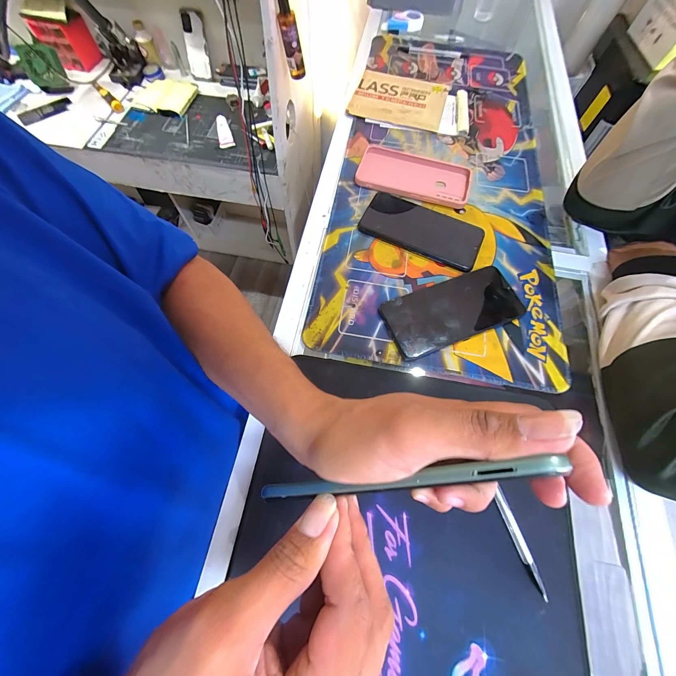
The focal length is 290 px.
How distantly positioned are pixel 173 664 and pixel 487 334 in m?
0.349

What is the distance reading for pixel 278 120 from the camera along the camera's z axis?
68.1 centimetres

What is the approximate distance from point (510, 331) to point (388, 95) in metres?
0.445

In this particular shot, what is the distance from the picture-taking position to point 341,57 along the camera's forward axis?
2.829 feet

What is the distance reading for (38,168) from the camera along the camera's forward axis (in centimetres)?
17.5

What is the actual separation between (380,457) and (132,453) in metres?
0.149

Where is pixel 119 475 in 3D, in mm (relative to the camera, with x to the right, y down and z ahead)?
(-126, 79, 168)

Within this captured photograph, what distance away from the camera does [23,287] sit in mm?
142

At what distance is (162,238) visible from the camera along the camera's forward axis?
0.813 feet

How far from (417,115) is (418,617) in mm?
641

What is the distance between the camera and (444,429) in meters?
0.131

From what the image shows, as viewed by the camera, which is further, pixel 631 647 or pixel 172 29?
pixel 631 647

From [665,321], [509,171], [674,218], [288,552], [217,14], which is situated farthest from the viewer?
[217,14]

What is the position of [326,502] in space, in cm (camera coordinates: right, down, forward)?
(-0.6, 8.8, 15.4)

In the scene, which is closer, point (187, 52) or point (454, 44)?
point (454, 44)

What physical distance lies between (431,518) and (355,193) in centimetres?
40.2

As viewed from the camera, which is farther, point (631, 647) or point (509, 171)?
point (631, 647)

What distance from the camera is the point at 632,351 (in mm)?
289

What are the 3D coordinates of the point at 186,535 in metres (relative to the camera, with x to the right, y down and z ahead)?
(-0.115, 0.150, 0.221)

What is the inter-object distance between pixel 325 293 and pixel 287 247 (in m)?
0.795

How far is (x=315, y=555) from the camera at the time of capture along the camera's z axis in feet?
0.454

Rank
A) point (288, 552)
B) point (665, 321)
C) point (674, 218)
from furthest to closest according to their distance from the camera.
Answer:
1. point (674, 218)
2. point (665, 321)
3. point (288, 552)

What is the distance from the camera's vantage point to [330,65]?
898 millimetres
